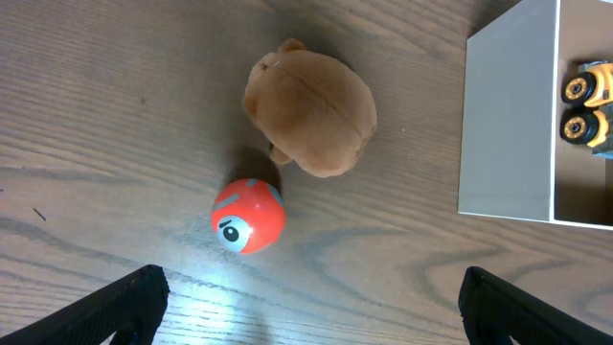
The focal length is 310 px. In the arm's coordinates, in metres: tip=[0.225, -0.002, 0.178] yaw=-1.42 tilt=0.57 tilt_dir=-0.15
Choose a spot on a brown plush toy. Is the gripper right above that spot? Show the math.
Brown plush toy: at (309, 103)
Where the gripper would land: (271, 233)
Gap right in the picture: about 0.022 m
Gap up in the picture: about 0.092 m
Picture right, in the arm's axes = (cos(yaw), sin(yaw)) = (cos(-1.42), sin(-1.42)) = (0.150, -0.989)
Picture up, in the arm's axes = (-sin(yaw), cos(yaw)) = (0.989, 0.150)
Move = gap right * picture right + gap up * picture up = 0.022 * (0.150, -0.989) + 0.092 * (0.989, 0.150) = (0.094, -0.008) m
Target = tip + move = (0.225, -0.002) + (0.094, -0.008) = (0.319, -0.010) m
Distance to move = sqrt(0.094^2 + (-0.008)^2) = 0.094 m
Lined up (within 0.02 m)? 0.094 >= 0.02, so no
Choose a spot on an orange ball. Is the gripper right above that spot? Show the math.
Orange ball: at (247, 216)
Where the gripper would land: (271, 233)
Gap right in the picture: about -0.018 m
Gap up in the picture: about 0.013 m
Picture right, in the arm's axes = (cos(yaw), sin(yaw)) = (cos(-1.42), sin(-1.42)) = (0.150, -0.989)
Picture up, in the arm's axes = (-sin(yaw), cos(yaw)) = (0.989, 0.150)
Move = gap right * picture right + gap up * picture up = -0.018 * (0.150, -0.989) + 0.013 * (0.989, 0.150) = (0.010, 0.020) m
Target = tip + move = (0.225, -0.002) + (0.010, 0.020) = (0.235, 0.018) m
Distance to move = sqrt(0.010^2 + 0.020^2) = 0.022 m
Lined up (within 0.02 m)? 0.022 >= 0.02, so no
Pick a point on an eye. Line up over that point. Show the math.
Eye: at (235, 230)
Where the gripper would land: (271, 233)
Gap right in the picture: about -0.027 m
Gap up in the picture: about 0.003 m
Picture right, in the arm's axes = (cos(yaw), sin(yaw)) = (cos(-1.42), sin(-1.42)) = (0.150, -0.989)
Picture up, in the arm's axes = (-sin(yaw), cos(yaw)) = (0.989, 0.150)
Move = gap right * picture right + gap up * picture up = -0.027 * (0.150, -0.989) + 0.003 * (0.989, 0.150) = (-0.001, 0.027) m
Target = tip + move = (0.225, -0.002) + (-0.001, 0.027) = (0.224, 0.025) m
Distance to move = sqrt((-0.001)^2 + 0.027^2) = 0.027 m
Already lined up (within 0.02 m)? 0.027 >= 0.02, so no
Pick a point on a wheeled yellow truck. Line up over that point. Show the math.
Wheeled yellow truck: at (586, 91)
Where the gripper would land: (271, 233)
Gap right in the picture: about 0.318 m
Gap up in the picture: about 0.139 m
Picture right, in the arm's axes = (cos(yaw), sin(yaw)) = (cos(-1.42), sin(-1.42)) = (0.150, -0.989)
Picture up, in the arm's axes = (-sin(yaw), cos(yaw)) = (0.989, 0.150)
Move = gap right * picture right + gap up * picture up = 0.318 * (0.150, -0.989) + 0.139 * (0.989, 0.150) = (0.185, -0.294) m
Target = tip + move = (0.225, -0.002) + (0.185, -0.294) = (0.410, -0.296) m
Distance to move = sqrt(0.185^2 + (-0.294)^2) = 0.347 m
Already lined up (within 0.02 m)? 0.347 >= 0.02, so no
